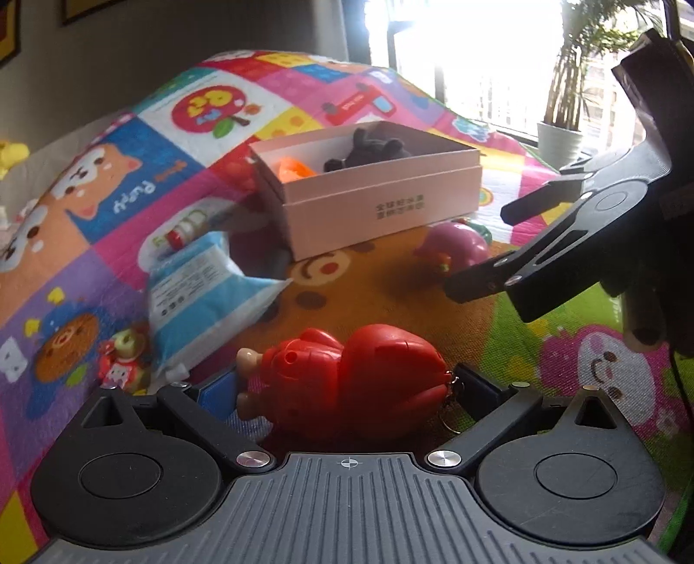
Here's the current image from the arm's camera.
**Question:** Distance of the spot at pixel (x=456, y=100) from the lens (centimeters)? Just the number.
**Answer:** 253.2

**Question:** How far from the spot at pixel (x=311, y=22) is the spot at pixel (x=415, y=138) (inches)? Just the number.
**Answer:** 23.6

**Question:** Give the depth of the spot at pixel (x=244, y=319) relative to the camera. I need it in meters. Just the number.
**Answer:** 0.175

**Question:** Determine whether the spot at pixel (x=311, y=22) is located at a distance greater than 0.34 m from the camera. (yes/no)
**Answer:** Yes.

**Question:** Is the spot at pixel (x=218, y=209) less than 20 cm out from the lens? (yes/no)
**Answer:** No.

